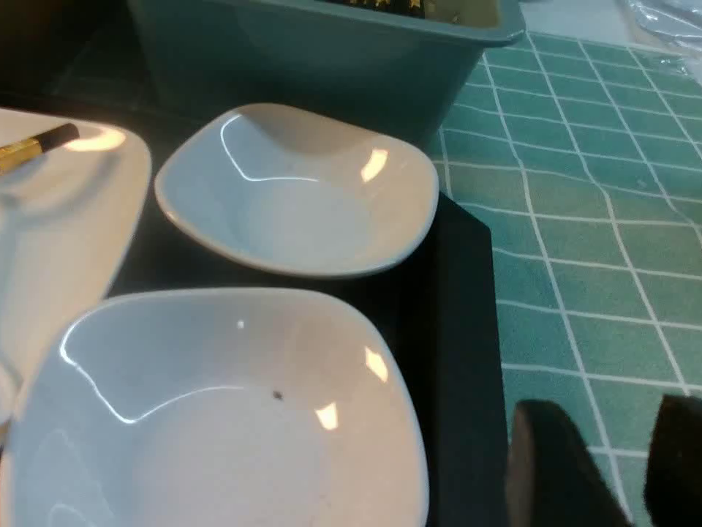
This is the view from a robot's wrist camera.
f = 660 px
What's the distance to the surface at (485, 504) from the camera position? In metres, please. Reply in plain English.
About 0.202 metres.
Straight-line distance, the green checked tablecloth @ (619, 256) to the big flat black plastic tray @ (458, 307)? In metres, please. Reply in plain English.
Somewhere around 0.143 metres.
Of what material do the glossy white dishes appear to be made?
Glazed ceramic or porcelain
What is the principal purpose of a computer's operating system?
An operating system manages the computer's hardware and provides services to the programs running on it.
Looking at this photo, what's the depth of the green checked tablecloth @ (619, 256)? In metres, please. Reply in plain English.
Its depth is about 0.363 metres.
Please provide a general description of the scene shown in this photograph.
Shallow, glossy white dishes rest on a black surface, with a green container behind them. To the right lies a green cloth patterned with a grid of white lines. Dark gripper tips are visible at the lower right.
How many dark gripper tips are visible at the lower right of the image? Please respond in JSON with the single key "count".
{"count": 2}
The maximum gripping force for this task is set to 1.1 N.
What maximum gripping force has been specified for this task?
1.1 N
